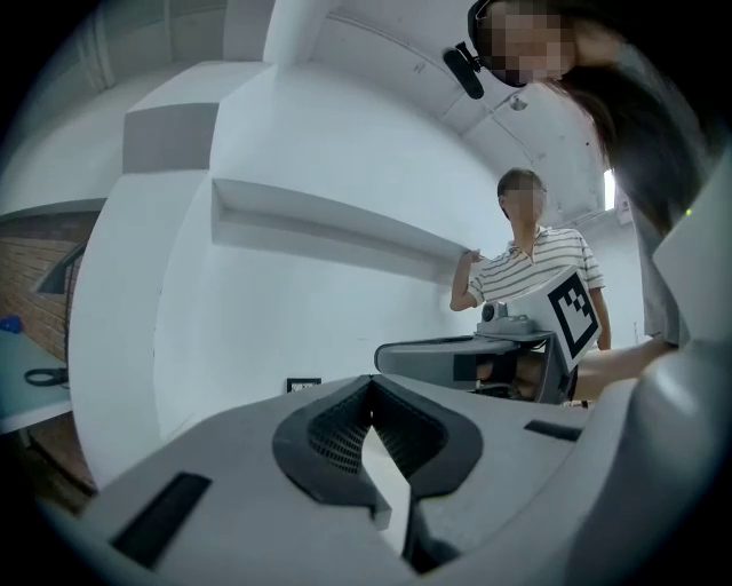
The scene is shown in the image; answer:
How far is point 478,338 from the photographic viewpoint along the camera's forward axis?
0.490 ft

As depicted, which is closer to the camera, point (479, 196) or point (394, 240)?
point (394, 240)

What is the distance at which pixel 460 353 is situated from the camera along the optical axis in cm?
10.2

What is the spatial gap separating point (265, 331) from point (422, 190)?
0.90 metres

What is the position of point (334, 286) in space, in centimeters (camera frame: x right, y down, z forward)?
(-12.2, -1.8, 63.2)

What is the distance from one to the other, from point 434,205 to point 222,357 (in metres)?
1.06

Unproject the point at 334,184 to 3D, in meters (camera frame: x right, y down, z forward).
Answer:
(-0.114, -0.370, 0.537)

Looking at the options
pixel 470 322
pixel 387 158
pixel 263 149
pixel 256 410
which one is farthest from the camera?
pixel 470 322

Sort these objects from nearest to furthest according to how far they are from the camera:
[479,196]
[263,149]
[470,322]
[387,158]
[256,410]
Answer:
[256,410] < [263,149] < [387,158] < [470,322] < [479,196]

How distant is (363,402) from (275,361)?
0.52 meters

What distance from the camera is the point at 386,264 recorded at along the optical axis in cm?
75.0

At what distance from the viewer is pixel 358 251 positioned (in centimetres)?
70.5

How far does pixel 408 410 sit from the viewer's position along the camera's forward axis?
7.1 cm

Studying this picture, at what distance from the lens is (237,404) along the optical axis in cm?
41.0

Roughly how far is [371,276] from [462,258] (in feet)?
1.67

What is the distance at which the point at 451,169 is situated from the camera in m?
1.01

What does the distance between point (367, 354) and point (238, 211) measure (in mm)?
732

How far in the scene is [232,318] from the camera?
46.5 centimetres

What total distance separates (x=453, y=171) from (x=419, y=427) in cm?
146.2

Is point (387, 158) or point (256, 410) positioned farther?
point (387, 158)

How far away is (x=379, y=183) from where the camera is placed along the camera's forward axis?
0.63m

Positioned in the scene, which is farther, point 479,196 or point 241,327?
point 479,196

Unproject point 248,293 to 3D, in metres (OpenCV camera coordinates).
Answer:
(-0.388, 0.007, 0.501)
